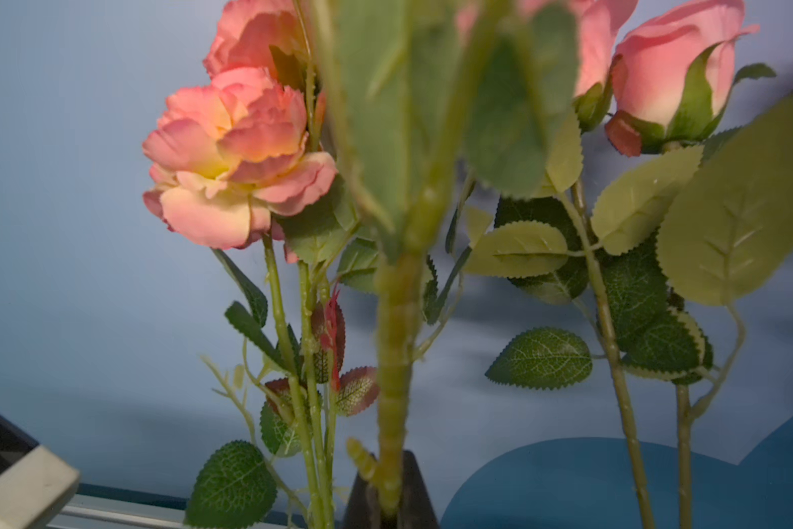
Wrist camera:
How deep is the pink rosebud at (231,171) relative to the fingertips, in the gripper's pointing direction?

5.8 cm

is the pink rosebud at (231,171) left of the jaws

yes

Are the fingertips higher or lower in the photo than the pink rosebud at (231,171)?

lower

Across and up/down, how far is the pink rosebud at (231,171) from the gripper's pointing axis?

left: 5.2 cm, then up: 7.0 cm

